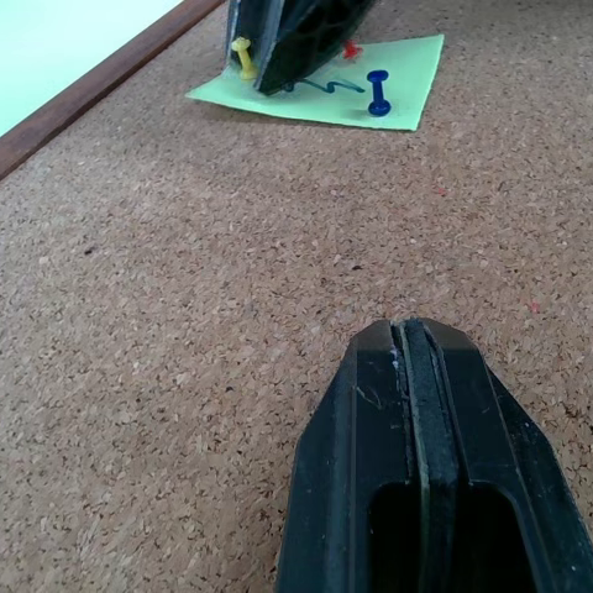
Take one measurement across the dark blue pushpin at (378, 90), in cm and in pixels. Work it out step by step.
Physical size ≈ 1.4 cm
Edges: (378, 70), (380, 116)
Size in the image = √((380 − 378)² + (116 − 70)²) = 46 px
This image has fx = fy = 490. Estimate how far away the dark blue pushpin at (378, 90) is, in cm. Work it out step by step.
Distance from the camera = focal length × physical size ÷ size in the image = 490 × 1.4 ÷ 46 = 14.9 cm
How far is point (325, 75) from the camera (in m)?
0.175
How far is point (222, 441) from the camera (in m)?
0.101
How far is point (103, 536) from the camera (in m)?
0.092
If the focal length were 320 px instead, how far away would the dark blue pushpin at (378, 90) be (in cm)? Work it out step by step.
Distance from the camera = focal length × physical size ÷ size in the image = 320 × 1.4 ÷ 46 = 9.7 cm
